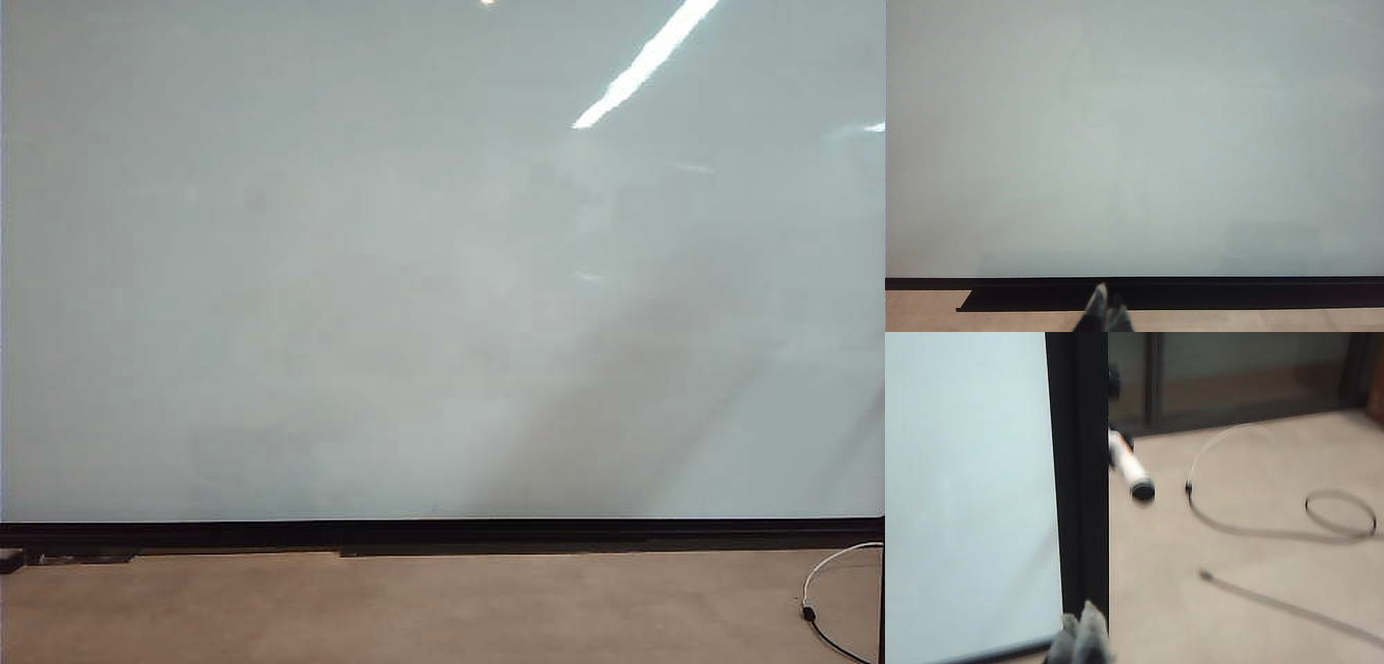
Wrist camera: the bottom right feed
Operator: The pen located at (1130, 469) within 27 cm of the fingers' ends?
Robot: Yes
